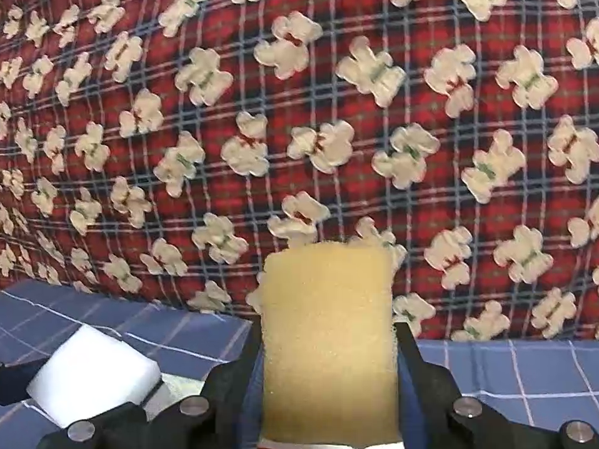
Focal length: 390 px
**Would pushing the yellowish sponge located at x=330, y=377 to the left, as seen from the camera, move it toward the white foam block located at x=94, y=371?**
yes

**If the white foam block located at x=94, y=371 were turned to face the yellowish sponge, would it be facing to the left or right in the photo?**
right

